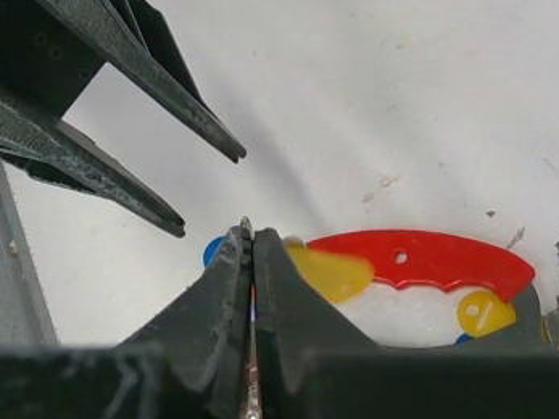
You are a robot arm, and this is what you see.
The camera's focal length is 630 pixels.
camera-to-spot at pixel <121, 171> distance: 6.8 inches
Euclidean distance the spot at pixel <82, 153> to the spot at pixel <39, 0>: 1.7 inches
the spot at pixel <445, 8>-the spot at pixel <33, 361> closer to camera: the spot at pixel <33, 361>
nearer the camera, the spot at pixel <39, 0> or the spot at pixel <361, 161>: the spot at pixel <39, 0>
